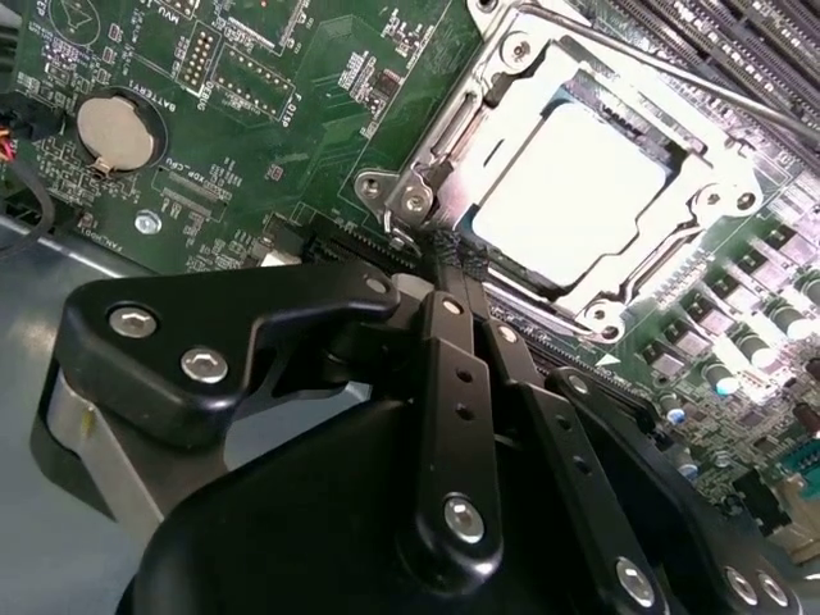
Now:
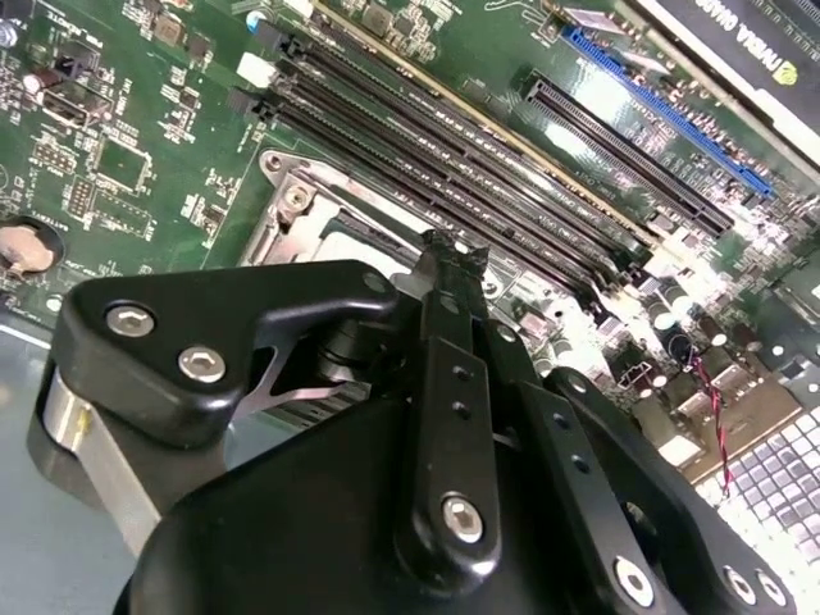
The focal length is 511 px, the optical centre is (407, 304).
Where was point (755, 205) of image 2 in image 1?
out of view
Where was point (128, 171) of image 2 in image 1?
[274, 13]
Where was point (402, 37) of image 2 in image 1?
out of view
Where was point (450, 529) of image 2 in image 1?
on the gripper
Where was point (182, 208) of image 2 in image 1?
[342, 74]
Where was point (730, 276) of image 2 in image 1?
out of view
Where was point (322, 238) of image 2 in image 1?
[544, 116]
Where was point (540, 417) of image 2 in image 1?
on the gripper
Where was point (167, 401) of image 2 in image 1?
on the gripper
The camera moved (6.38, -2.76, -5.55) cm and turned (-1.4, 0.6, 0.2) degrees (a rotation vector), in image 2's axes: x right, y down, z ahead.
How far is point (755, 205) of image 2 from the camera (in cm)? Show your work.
Same point in image 1: out of view, so can't triangulate
Depth ≈ 18.2 cm
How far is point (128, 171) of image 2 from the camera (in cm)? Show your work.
Same point in image 1: (274, 13)
Lens distortion: small
Without the rotation = (274, 13) rotated by (1.4, -0.6, -0.2) degrees = (265, -4)
Shift in y = -4 - 171 = -175 px
Pixels from centre = -4 - 304 = -308 px
Depth = (focal length * move down - pixels from centre * move ahead) / shift = (511 * (-2.76) - (-308) * (-5.55)) / (-175) = (-1410.36 - 1709.4) / (-175) = -3119.76 / (-175) = 17.8 cm
